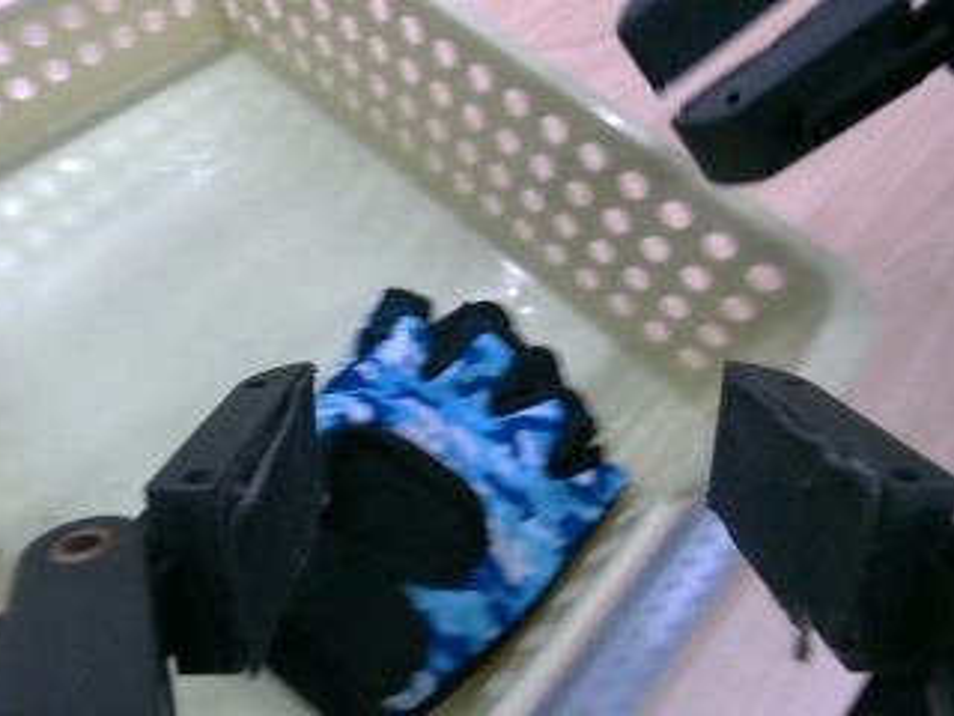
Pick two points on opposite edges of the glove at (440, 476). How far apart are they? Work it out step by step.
True span ≈ 12.4 cm
Edge pixels: (290, 679), (535, 349)
Span in pixels = √((535 - 290)² + (679 - 349)²) = 411 px
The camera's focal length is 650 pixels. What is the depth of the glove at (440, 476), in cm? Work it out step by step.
Depth = focal length × true span / span in pixels = 650 × 12.4 / 411 = 19.6 cm
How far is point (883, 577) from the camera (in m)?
0.068
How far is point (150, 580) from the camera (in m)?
0.064
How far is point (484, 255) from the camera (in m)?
0.256
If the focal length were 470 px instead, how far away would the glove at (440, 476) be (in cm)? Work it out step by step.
Depth = focal length × true span / span in pixels = 470 × 12.4 / 411 = 14.2 cm
